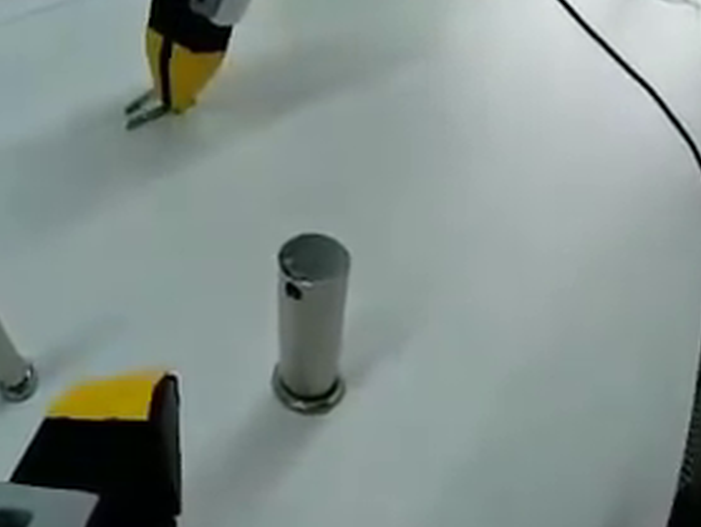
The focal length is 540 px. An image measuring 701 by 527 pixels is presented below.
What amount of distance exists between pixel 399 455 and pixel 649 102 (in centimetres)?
40.9

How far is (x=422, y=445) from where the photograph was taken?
0.178 m

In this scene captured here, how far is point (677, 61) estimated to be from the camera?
20.80 inches

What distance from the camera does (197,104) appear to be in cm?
31.5

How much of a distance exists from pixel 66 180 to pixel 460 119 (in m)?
0.249

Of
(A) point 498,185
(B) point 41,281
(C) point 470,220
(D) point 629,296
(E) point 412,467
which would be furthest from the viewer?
(A) point 498,185

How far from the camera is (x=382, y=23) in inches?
18.14

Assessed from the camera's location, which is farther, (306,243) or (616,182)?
(616,182)

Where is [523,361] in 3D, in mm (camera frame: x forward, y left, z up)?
(206, -68, -42)

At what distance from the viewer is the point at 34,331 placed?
0.185 m

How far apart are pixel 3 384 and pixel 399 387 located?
0.145 meters

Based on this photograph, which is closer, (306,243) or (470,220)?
(306,243)

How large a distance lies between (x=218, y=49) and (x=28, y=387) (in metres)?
0.195

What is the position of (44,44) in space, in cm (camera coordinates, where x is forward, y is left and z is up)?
(35.6, 25.7, 15.9)

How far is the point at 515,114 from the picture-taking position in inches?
14.18

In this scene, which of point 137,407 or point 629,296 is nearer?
point 137,407

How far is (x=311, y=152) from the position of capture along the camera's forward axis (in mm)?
295

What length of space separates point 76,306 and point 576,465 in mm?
198

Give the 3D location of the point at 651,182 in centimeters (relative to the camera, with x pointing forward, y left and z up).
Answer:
(31.5, -20.2, 4.8)

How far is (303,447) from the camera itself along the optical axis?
0.173 metres

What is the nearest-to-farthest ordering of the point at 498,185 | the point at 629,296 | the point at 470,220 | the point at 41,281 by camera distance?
1. the point at 41,281
2. the point at 629,296
3. the point at 470,220
4. the point at 498,185

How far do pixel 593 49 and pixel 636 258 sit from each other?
351 mm

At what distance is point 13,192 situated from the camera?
0.776 feet
